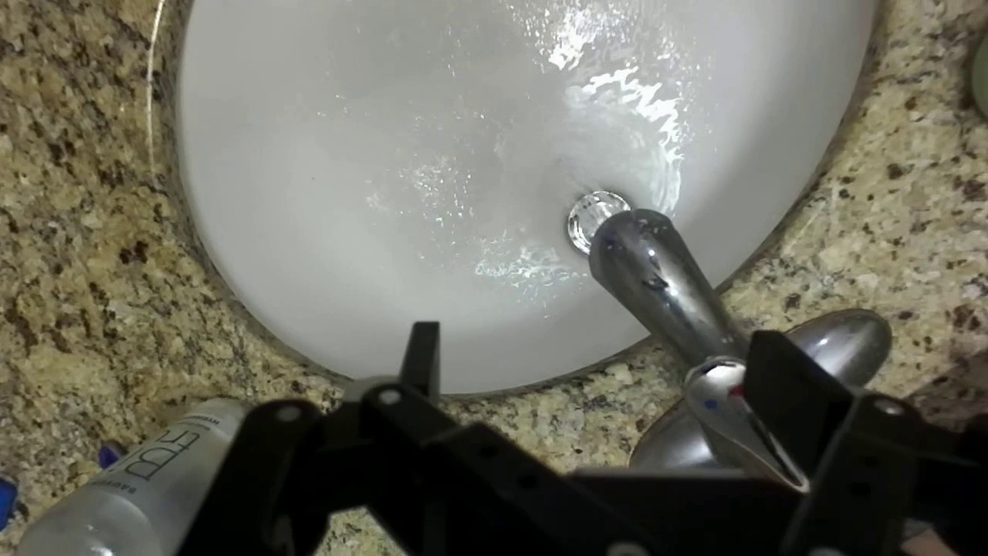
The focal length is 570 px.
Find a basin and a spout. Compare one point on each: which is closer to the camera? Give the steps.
Basin: at (292, 193), depth ≈ 37.4 cm
Spout: at (656, 269), depth ≈ 24.1 cm
Depths: 24.1 < 37.4
Answer: spout
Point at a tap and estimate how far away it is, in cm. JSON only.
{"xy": [695, 333], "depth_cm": 24.3}
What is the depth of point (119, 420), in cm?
36.8
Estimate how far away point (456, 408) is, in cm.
34.3
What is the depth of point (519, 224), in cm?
37.1
